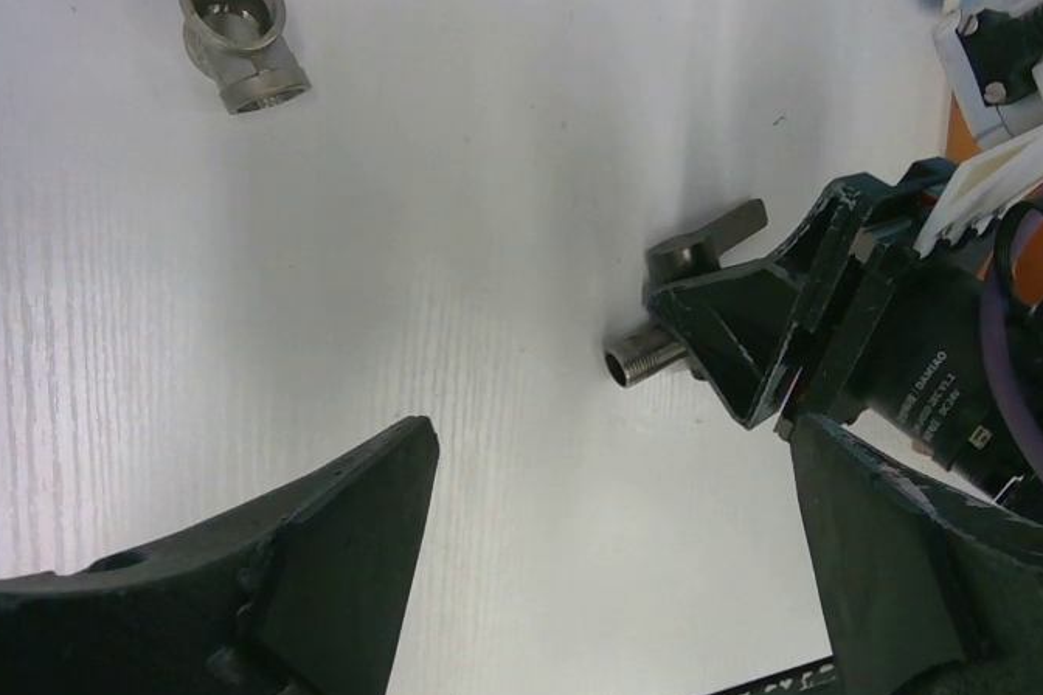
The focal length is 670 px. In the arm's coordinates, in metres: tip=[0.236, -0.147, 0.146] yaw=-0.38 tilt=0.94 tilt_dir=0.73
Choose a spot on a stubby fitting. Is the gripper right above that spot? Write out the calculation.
Stubby fitting: at (235, 10)
Going straight down, the gripper lands at: (440, 372)
Error right in the image ~ -0.067 m
Error up in the image ~ 0.111 m
Image right, in the arm's axes = (cos(yaw), sin(yaw)) = (cos(-0.38), sin(-0.38)) = (0.929, -0.371)
Image up, in the arm's axes = (-sin(yaw), cos(yaw)) = (0.371, 0.929)
Move = error right * image right + error up * image up = -0.067 * (0.929, -0.371) + 0.111 * (0.371, 0.929) = (-0.021, 0.128) m
New position = tip + move = (0.236, -0.147) + (-0.021, 0.128) = (0.215, -0.019) m
Length of the move = sqrt((-0.021)**2 + 0.128**2) = 0.130 m
Lined up (within 0.02 m)? 0.130 >= 0.02, so no
